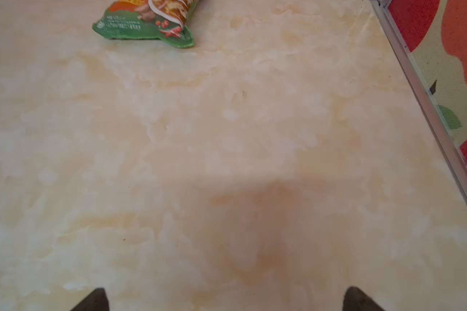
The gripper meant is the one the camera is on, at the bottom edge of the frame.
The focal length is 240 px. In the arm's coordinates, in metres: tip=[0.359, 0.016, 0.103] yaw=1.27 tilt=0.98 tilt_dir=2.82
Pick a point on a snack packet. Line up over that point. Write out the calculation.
Snack packet: pixel (155, 5)
Where the gripper would land: (220, 308)
Offset right in the picture ≈ -0.077 m
Offset up in the picture ≈ 0.280 m
Picture right, in the arm's axes = (cos(yaw), sin(yaw)) = (cos(1.27), sin(1.27)) = (0.296, 0.955)
Picture up, in the arm's axes = (-sin(yaw), cos(yaw)) = (-0.955, 0.296)
Move = offset right × picture right + offset up × picture up = -0.077 × (0.296, 0.955) + 0.280 × (-0.955, 0.296) = (-0.290, 0.009) m
Goal = tip + move = (0.359, 0.016) + (-0.290, 0.009) = (0.069, 0.025) m
Length of the move = √((-0.290)² + 0.009²) = 0.290 m
Lined up before the move (within 0.02 m)? 0.290 ≥ 0.02, so no
